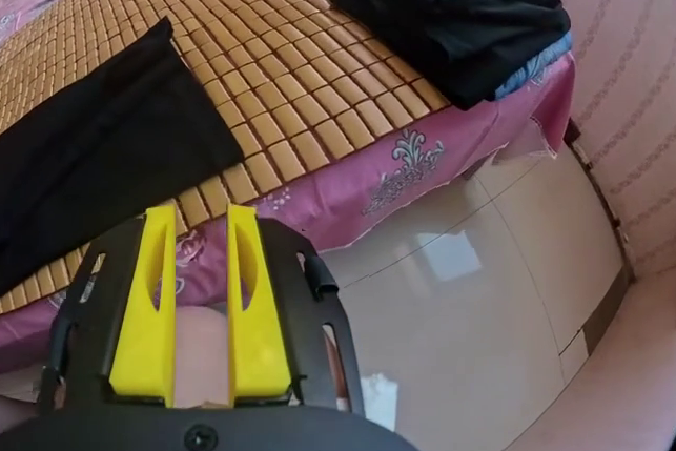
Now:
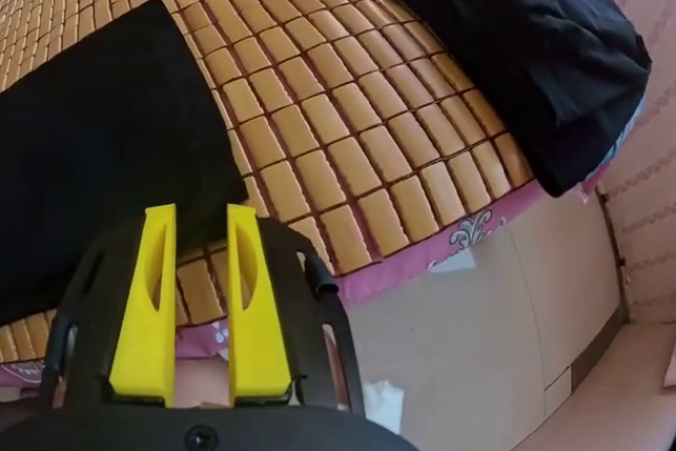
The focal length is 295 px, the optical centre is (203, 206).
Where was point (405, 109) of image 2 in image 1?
[344, 74]
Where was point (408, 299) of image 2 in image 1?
[404, 275]
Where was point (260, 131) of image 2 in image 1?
[248, 99]
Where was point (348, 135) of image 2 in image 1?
[305, 94]
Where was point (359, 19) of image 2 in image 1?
[311, 26]
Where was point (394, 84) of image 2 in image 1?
[336, 62]
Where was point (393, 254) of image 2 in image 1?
[344, 159]
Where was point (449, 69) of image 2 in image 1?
[376, 47]
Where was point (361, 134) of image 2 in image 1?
[313, 92]
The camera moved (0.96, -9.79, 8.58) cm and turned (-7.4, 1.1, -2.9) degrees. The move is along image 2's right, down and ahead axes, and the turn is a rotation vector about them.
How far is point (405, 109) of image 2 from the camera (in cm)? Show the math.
In image 1: (344, 74)
Lens distortion: too large to triangulate
Depth ≈ 17.2 cm
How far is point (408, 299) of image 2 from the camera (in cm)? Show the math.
In image 1: (404, 275)
Lens distortion: too large to triangulate
Depth ≈ 56.1 cm
